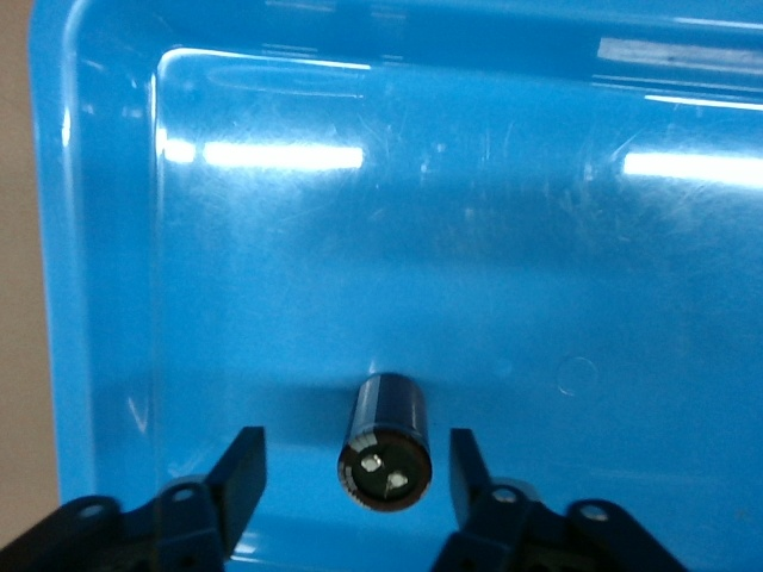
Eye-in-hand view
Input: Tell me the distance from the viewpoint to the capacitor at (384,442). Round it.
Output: approximately 14 centimeters
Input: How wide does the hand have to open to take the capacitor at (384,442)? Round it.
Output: approximately 3 centimeters
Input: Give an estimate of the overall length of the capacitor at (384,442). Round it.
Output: approximately 5 centimeters
